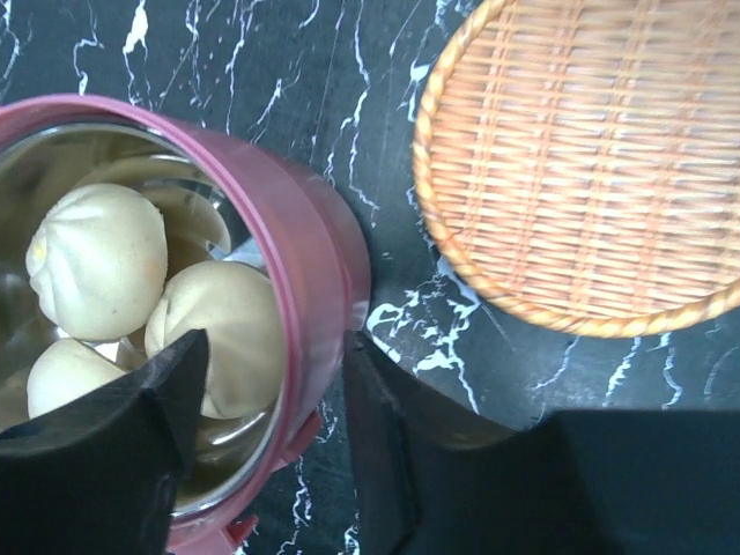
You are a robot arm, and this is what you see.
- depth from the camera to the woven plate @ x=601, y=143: 24 cm.
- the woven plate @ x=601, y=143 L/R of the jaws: Right.
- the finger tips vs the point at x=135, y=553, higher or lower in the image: Higher.
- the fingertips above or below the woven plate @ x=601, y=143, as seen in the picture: Below.
